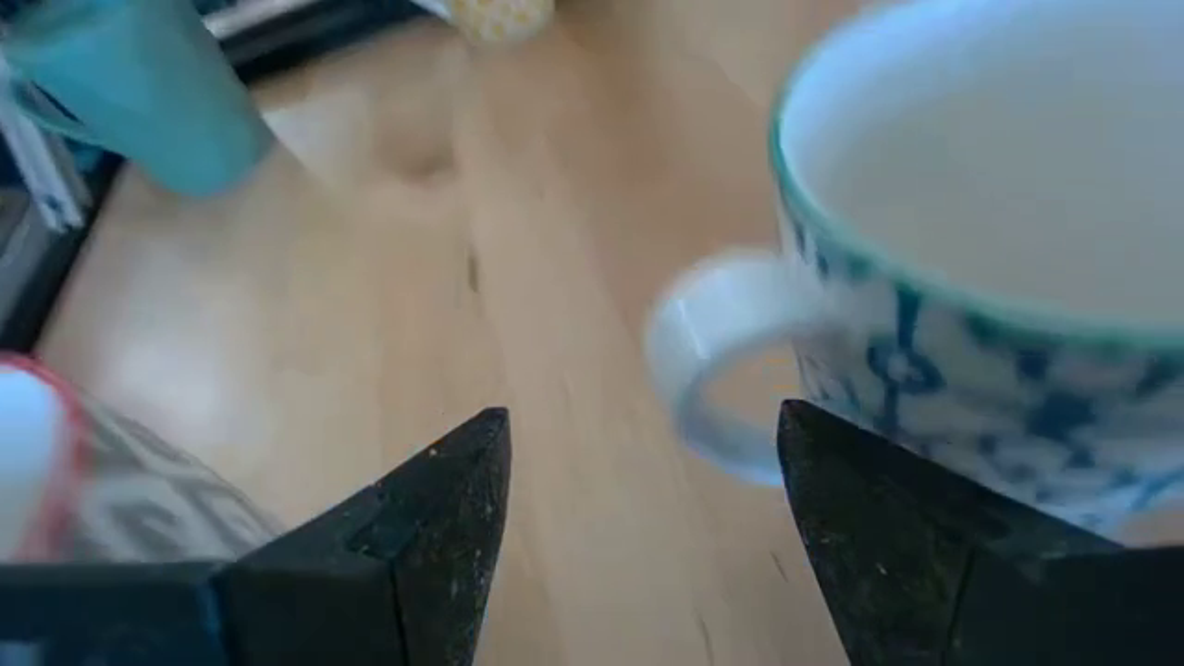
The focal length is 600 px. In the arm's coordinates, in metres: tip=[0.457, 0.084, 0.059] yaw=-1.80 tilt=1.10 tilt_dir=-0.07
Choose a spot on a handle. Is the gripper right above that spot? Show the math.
Handle: at (742, 304)
Where the gripper would land: (706, 564)
Offset right in the image ~ 0.021 m
Offset up in the image ~ 0.008 m
Image right, in the arm's axes = (cos(yaw), sin(yaw)) = (cos(-1.80), sin(-1.80)) = (-0.227, -0.974)
Image up, in the arm's axes = (-sin(yaw), cos(yaw)) = (0.974, -0.227)
Move = offset right * image right + offset up * image up = 0.021 * (-0.227, -0.974) + 0.008 * (0.974, -0.227) = (0.003, -0.022) m
Goal = tip + move = (0.457, 0.084) + (0.003, -0.022) = (0.460, 0.062) m
Distance to move = sqrt(0.003**2 + (-0.022)**2) = 0.022 m
Lined up (within 0.02 m)? 0.022 >= 0.02, so no
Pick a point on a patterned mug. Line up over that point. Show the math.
Patterned mug: at (113, 500)
Where the gripper would land: (706, 564)
Offset right in the image ~ -0.092 m
Offset up in the image ~ -0.012 m (measured in the arm's xy plane; from this camera angle, the point appears above the landing spot)
Image right, in the arm's axes = (cos(yaw), sin(yaw)) = (cos(-1.80), sin(-1.80)) = (-0.227, -0.974)
Image up, in the arm's axes = (-sin(yaw), cos(yaw)) = (0.974, -0.227)
Move = offset right * image right + offset up * image up = -0.092 * (-0.227, -0.974) + (-0.012) * (0.974, -0.227) = (0.009, 0.092) m
Goal = tip + move = (0.457, 0.084) + (0.009, 0.092) = (0.466, 0.176) m
Distance to move = sqrt(0.009**2 + 0.092**2) = 0.092 m
Lined up before moving (within 0.02 m)? 0.092 >= 0.02, so no
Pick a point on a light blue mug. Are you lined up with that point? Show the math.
Light blue mug: at (124, 58)
Where the gripper would land: (706, 564)
Offset right in the image ~ -0.243 m
Offset up in the image ~ 0.237 m
Image right, in the arm's axes = (cos(yaw), sin(yaw)) = (cos(-1.80), sin(-1.80)) = (-0.227, -0.974)
Image up, in the arm's axes = (-sin(yaw), cos(yaw)) = (0.974, -0.227)
Move = offset right * image right + offset up * image up = -0.243 * (-0.227, -0.974) + 0.237 * (0.974, -0.227) = (0.286, 0.183) m
Goal = tip + move = (0.457, 0.084) + (0.286, 0.183) = (0.743, 0.267) m
Distance to move = sqrt(0.286**2 + 0.183**2) = 0.340 m
Lined up (within 0.02 m)? 0.340 >= 0.02, so no
